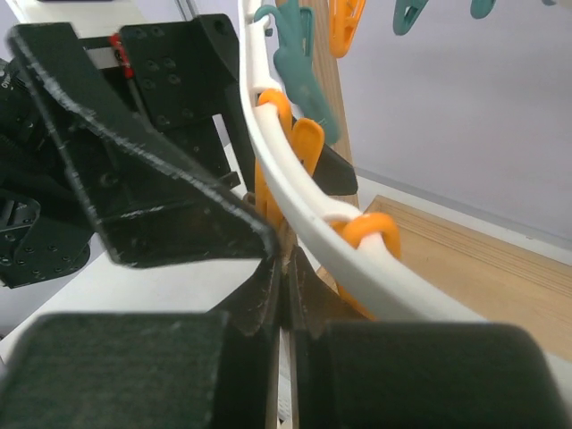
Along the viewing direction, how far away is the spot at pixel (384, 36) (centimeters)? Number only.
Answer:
52
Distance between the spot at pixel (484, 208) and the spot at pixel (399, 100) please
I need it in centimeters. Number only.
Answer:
24
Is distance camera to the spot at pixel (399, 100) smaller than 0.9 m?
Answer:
yes
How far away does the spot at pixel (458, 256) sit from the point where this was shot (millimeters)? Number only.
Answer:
561
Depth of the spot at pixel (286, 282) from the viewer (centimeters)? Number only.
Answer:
12
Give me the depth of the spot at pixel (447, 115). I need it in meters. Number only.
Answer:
0.54
